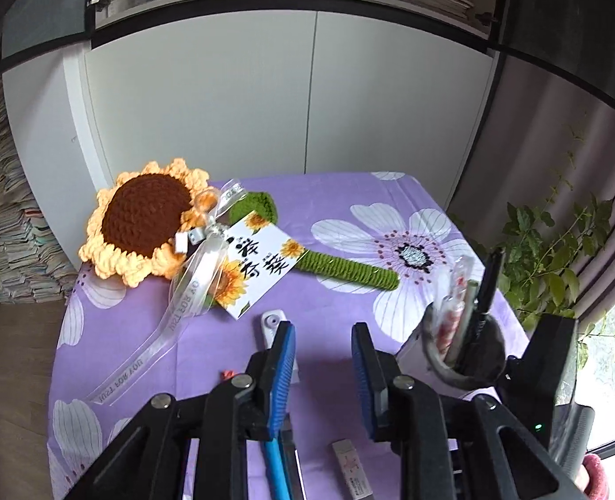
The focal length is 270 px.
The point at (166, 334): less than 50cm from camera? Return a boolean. true
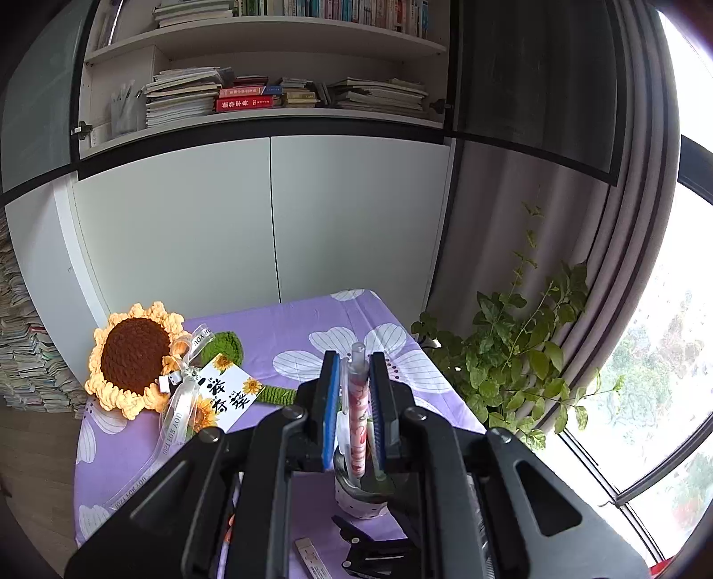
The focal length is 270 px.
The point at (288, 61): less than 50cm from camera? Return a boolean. false
